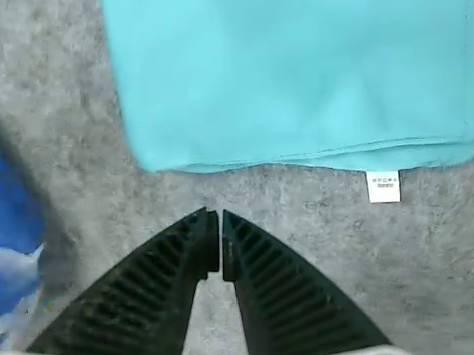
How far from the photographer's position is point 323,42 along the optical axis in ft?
0.620

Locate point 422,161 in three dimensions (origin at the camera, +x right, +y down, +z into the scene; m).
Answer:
(0.082, -0.007, 0.201)

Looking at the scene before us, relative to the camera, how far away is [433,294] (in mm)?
245

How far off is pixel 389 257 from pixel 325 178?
5.7 cm

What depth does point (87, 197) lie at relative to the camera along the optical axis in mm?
232

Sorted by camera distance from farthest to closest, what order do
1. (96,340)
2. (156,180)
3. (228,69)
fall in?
(156,180), (228,69), (96,340)

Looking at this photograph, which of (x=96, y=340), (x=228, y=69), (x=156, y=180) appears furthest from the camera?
(x=156, y=180)

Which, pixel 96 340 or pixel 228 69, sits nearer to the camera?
pixel 96 340

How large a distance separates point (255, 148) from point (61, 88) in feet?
0.317

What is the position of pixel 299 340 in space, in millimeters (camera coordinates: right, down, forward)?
(12, 32, 89)

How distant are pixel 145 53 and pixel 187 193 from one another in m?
0.071

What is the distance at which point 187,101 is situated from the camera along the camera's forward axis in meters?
0.200

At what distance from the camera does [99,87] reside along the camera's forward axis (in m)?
0.215

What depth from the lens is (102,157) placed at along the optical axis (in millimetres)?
225

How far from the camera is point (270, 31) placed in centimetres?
19.0

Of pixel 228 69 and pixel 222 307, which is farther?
pixel 222 307

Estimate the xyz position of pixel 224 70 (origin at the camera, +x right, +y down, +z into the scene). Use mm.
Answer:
(-5, -46, 196)

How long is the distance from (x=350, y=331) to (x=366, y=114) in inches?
4.79

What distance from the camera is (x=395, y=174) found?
0.208 metres

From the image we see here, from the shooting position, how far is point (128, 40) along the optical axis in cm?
19.6

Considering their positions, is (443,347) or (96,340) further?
(443,347)

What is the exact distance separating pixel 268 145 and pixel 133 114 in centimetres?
6.2

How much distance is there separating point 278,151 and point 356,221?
62 millimetres
